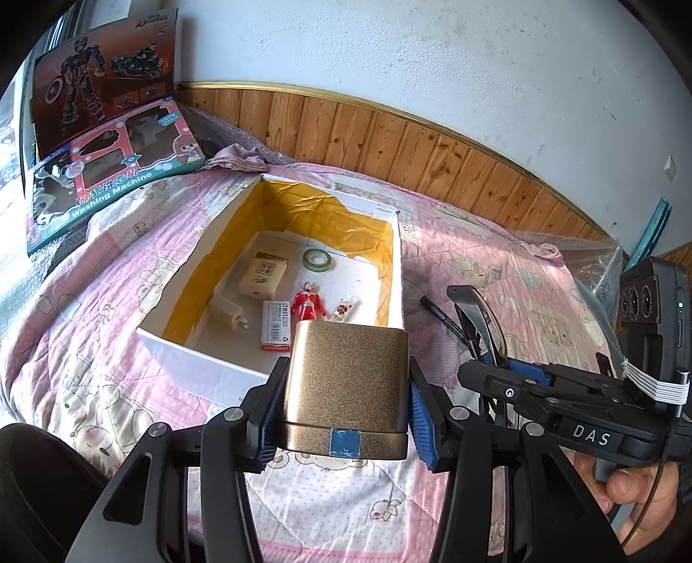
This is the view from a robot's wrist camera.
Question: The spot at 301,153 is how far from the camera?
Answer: roughly 67.3 centimeters

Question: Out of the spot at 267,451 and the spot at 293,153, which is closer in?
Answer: the spot at 267,451

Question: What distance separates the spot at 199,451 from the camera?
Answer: roughly 6.1 centimeters

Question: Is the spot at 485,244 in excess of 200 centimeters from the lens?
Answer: no

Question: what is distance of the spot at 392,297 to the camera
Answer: roughly 29.4 centimeters

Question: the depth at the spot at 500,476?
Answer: roughly 25.4 centimeters

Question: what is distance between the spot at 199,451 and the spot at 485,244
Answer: roughly 76.7 centimeters

